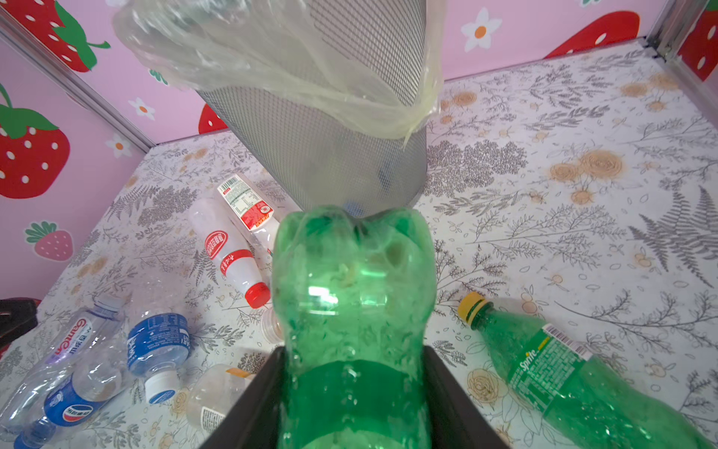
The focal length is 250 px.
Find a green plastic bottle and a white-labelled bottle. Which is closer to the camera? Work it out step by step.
Green plastic bottle: pixel (587, 401), depth ≈ 17.0 cm
White-labelled bottle: pixel (225, 245), depth ≈ 36.6 cm
Compare the depths: 17.0 < 36.6
Answer: green plastic bottle
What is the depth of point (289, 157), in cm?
23.9
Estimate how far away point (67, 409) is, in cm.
31.0
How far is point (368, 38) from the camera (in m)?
0.160
